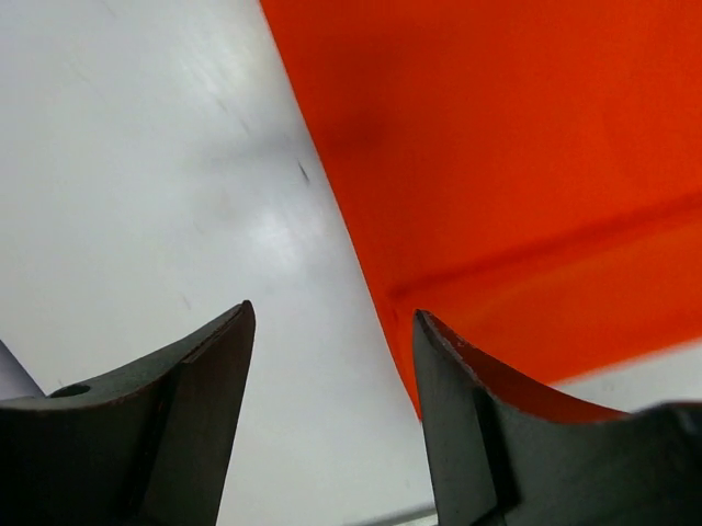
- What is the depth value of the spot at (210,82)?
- The camera is 0.220 m from the spot at (210,82).
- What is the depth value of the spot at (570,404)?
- The camera is 0.071 m from the spot at (570,404).
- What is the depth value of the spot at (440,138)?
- The camera is 0.235 m from the spot at (440,138).
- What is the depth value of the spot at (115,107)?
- The camera is 0.221 m from the spot at (115,107).
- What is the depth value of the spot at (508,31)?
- The camera is 0.214 m from the spot at (508,31).
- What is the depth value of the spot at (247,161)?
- The camera is 0.238 m from the spot at (247,161).
